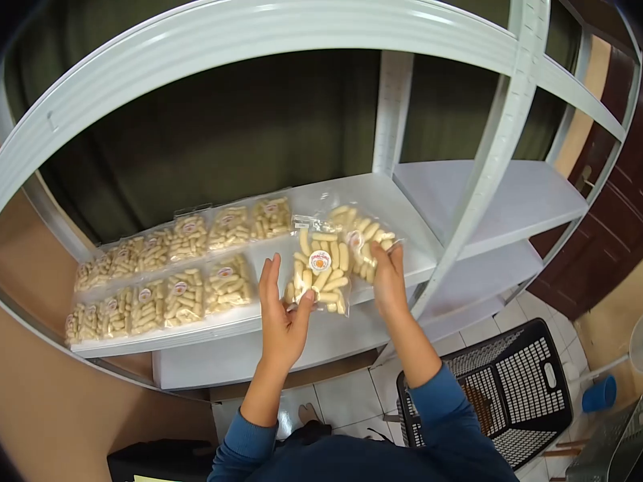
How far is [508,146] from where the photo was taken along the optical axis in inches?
9.43

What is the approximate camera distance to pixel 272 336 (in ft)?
0.909

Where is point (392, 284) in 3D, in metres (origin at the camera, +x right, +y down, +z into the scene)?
(0.089, 0.055, 0.300)

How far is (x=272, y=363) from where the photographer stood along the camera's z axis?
0.267 metres

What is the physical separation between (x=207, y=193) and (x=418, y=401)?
569 millimetres

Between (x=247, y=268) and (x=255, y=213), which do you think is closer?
(x=247, y=268)

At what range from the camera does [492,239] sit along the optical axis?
0.487 metres

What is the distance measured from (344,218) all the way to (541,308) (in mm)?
2162

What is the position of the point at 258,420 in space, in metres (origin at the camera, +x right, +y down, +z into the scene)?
(-0.082, 0.223, 0.244)

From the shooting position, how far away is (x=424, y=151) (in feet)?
1.958

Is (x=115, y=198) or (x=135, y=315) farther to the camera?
(x=115, y=198)

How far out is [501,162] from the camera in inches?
10.15

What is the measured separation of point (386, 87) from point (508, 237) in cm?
45.8

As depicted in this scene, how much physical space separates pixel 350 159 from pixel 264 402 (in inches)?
20.32

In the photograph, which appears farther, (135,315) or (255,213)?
(255,213)

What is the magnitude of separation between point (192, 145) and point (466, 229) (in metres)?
0.519

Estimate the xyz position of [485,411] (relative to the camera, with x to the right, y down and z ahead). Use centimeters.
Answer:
(63.0, 64.6, 62.0)

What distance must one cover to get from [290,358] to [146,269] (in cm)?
36.8

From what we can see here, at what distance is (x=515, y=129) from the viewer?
0.714 feet

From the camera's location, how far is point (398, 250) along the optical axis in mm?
348

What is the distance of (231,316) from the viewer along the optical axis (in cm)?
36.5
